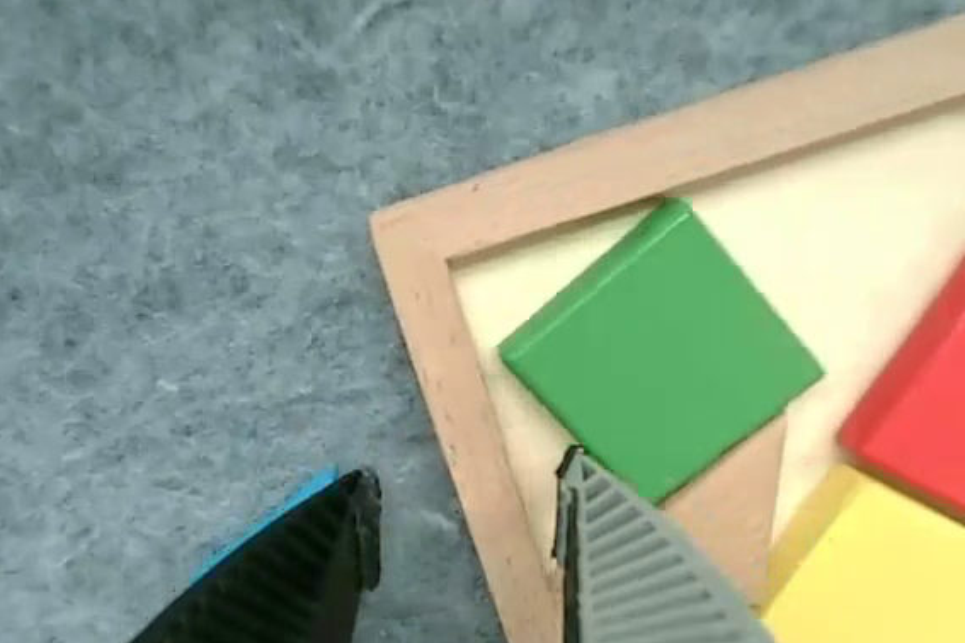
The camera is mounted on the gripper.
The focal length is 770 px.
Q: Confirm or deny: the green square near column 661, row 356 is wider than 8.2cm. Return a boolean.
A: False
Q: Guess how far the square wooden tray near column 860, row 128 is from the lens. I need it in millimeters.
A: It's roughly 106mm from the lens.
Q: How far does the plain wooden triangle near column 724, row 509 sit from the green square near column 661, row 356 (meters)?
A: About 0.028m.
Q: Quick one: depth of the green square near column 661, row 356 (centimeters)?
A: 11.5cm or so.
